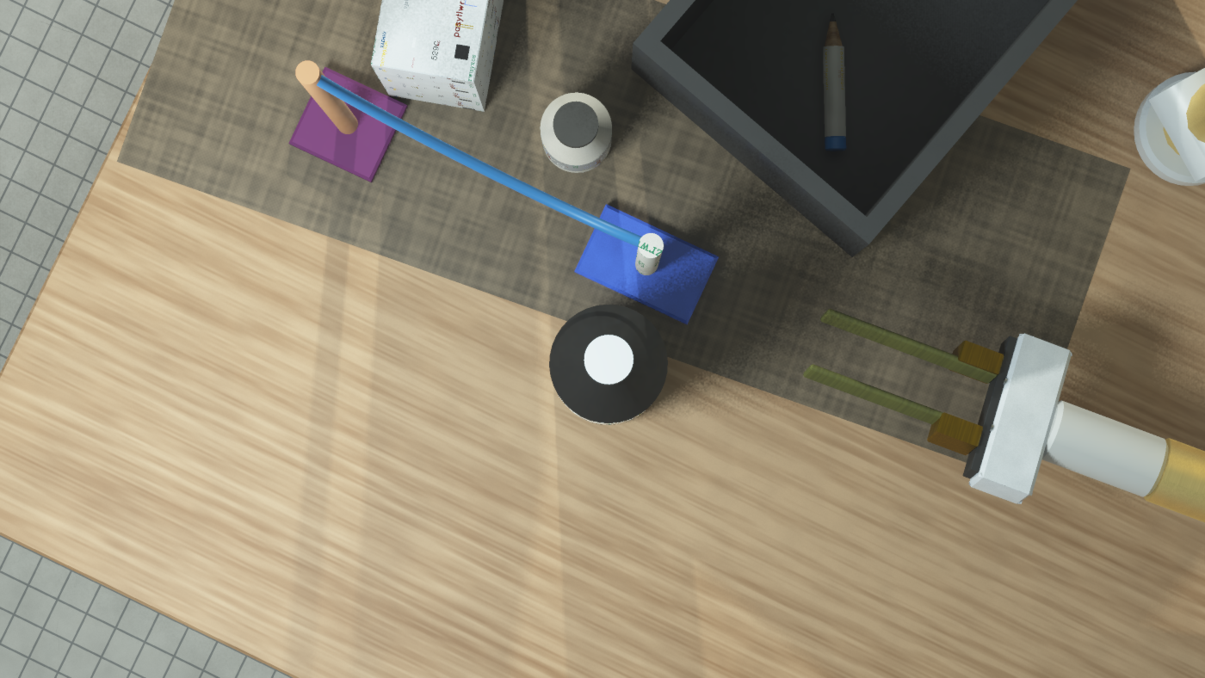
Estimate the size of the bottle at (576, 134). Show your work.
Actual span: about 5.5 cm
Edges: (576, 93), (576, 172)
Apparent span = 172 - 93 = 79 px
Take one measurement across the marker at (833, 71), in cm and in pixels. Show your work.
Actual span: about 9.5 cm
Edges: (832, 13), (835, 150)
Apparent span = sqrt((835 - 832)^2 + (150 - 13)^2) = 137 px
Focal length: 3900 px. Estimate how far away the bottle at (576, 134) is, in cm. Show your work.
Depth = focal length * actual span / apparent span = 3900 * 5.5 / 79 = 271.5 cm
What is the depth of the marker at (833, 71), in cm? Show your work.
Depth = focal length * actual span / apparent span = 3900 * 9.5 / 137 = 270.4 cm
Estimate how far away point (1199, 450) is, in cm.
260.0
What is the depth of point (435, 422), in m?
2.681
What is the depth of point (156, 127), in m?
2.687
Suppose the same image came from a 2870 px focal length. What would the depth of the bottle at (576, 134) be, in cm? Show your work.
Depth = focal length * actual span / apparent span = 2870 * 5.5 / 79 = 199.8 cm
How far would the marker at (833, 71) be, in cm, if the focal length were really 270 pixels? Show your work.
Depth = focal length * actual span / apparent span = 270 * 9.5 / 137 = 18.7 cm
